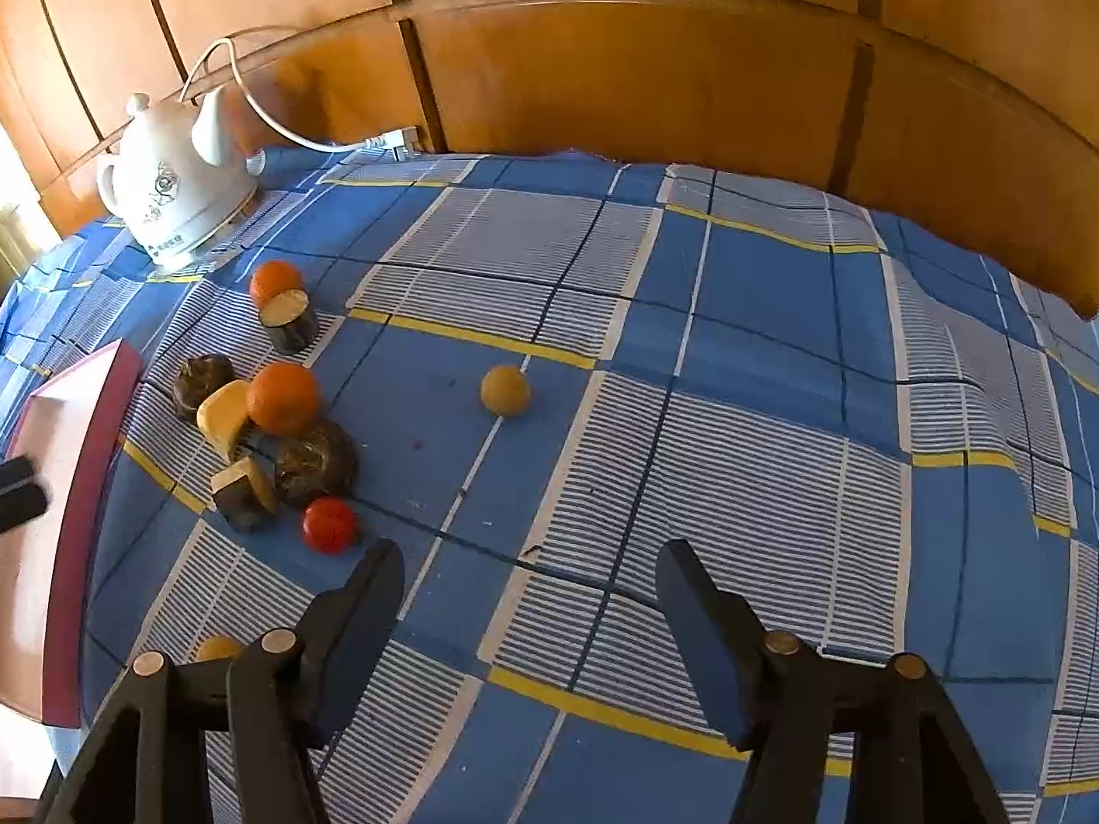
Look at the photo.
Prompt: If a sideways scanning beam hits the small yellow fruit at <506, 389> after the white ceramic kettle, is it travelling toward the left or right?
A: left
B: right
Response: B

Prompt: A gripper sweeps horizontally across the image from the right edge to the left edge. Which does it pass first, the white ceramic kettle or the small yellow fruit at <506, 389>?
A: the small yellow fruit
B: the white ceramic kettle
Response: A

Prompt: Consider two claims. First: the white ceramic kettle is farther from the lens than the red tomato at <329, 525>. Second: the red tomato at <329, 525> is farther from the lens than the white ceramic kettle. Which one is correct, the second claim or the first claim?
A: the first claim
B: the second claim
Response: A

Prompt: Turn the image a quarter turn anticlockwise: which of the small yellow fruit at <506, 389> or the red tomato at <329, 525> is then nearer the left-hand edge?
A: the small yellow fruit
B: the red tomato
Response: A

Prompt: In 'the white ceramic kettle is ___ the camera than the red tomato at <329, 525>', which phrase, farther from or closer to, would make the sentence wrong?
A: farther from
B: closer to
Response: B

